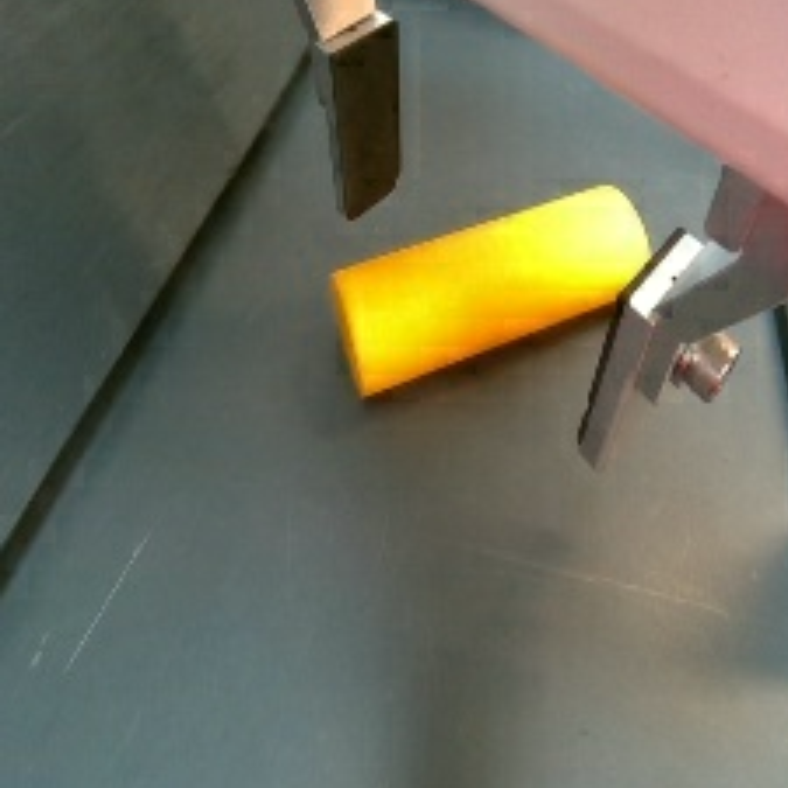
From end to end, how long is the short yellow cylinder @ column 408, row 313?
10.1 cm
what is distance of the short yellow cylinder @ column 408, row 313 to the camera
15.9 cm
